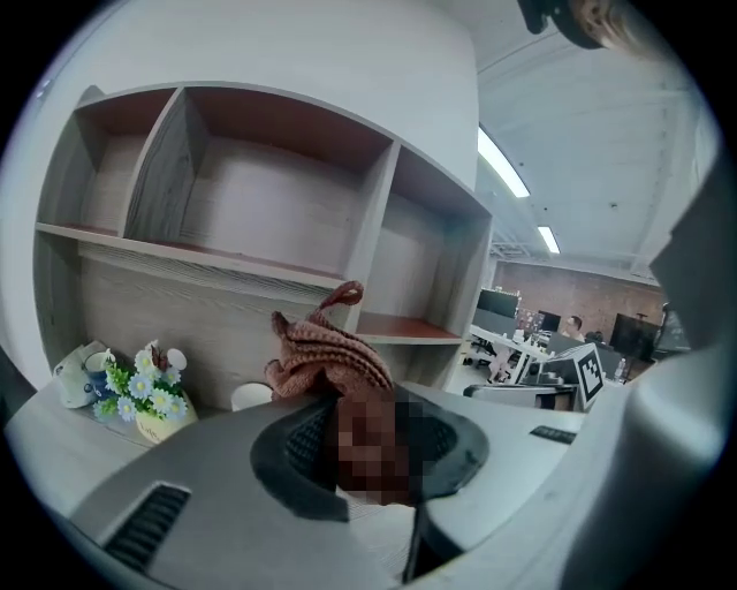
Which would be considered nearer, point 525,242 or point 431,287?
point 431,287

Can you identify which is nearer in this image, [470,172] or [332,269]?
[332,269]

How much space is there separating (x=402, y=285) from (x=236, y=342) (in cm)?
37.1

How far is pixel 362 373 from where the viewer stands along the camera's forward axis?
0.083m

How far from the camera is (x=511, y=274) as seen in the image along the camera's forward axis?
146.49 inches

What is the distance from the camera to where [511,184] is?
1410 millimetres

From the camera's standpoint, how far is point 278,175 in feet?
0.833

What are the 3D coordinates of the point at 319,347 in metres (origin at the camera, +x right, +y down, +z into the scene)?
(-0.024, 0.026, 0.081)

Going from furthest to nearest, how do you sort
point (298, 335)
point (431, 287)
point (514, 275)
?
point (514, 275)
point (431, 287)
point (298, 335)

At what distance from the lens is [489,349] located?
2.583 m

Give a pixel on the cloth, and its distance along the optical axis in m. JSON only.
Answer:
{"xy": [325, 361], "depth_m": 0.081}

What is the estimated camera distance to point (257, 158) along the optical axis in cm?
23.1

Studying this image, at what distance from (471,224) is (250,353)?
54.7cm

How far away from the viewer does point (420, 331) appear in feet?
1.047

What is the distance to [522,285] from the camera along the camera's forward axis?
11.288 ft

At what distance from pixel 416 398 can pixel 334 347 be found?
0.049 meters

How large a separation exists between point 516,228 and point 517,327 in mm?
2442

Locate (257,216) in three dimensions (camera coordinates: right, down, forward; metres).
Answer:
(-0.192, -0.136, 0.257)
